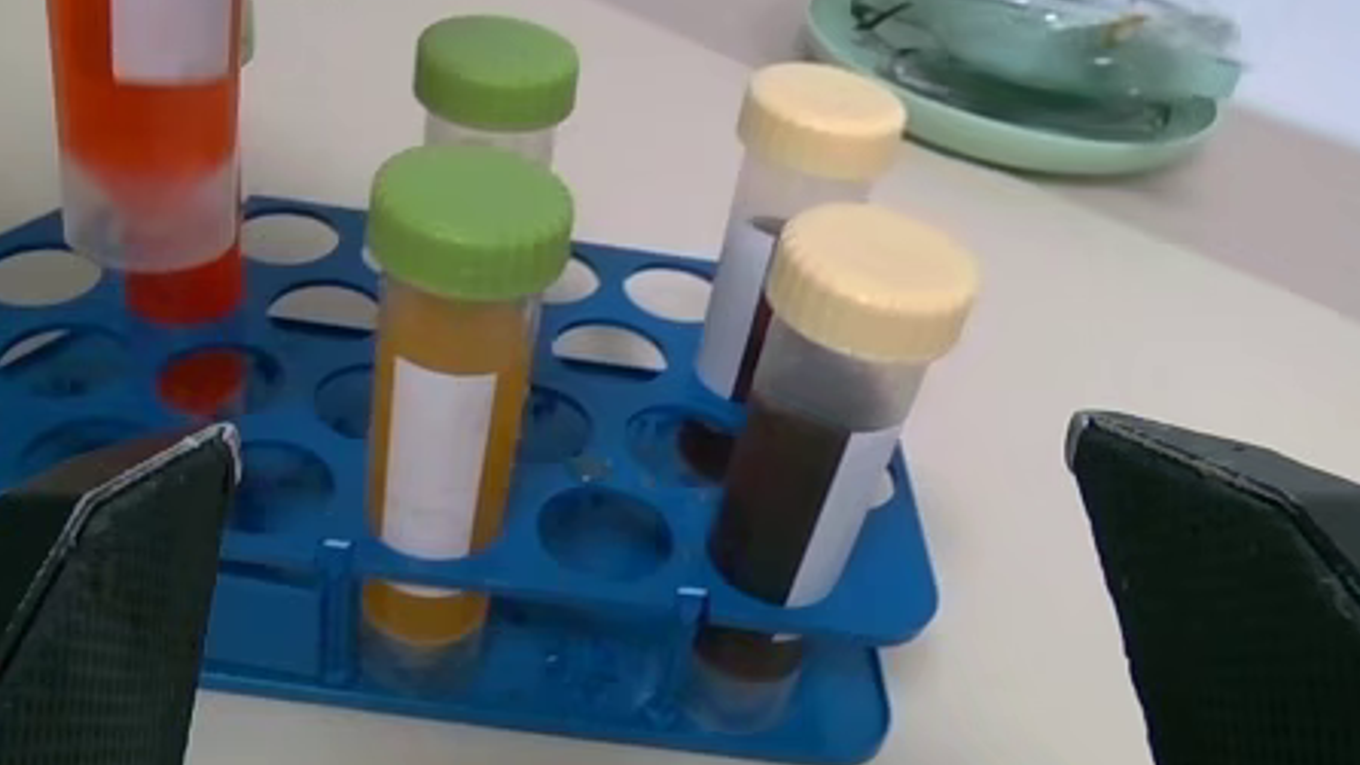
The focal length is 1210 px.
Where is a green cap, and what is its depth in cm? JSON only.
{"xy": [468, 220], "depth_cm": 18.8}
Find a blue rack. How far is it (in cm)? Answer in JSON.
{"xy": [602, 586], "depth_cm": 22.6}
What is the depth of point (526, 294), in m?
0.192
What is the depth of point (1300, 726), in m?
0.071
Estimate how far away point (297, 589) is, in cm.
22.9
